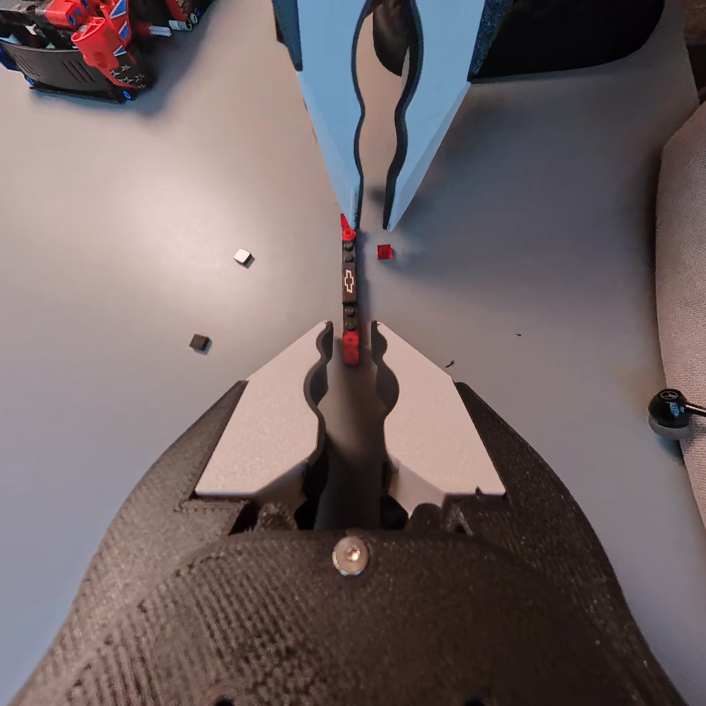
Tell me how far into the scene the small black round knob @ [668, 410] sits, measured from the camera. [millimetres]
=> approximately 115 millimetres
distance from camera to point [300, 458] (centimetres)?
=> approximately 7.1 centimetres
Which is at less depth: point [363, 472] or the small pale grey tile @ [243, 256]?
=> point [363, 472]
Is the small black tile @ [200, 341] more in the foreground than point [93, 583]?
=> nope
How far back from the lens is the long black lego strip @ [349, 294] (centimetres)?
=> approximately 15.4 centimetres
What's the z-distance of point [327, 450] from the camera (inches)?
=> approximately 5.6 inches
